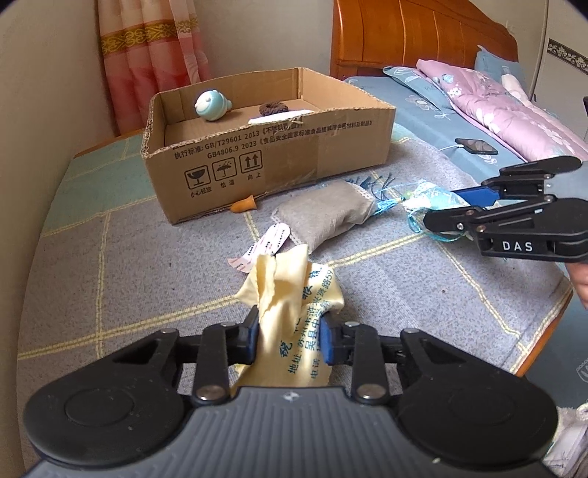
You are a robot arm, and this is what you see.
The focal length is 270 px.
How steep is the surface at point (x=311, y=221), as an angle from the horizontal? About 17°.
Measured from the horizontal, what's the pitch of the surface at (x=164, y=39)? About 86°.
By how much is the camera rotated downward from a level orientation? About 48°.
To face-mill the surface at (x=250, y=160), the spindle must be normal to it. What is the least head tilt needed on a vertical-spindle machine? About 90°.
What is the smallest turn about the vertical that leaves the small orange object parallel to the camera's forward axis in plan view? About 79°.
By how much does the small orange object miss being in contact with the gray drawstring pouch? About 18 mm.
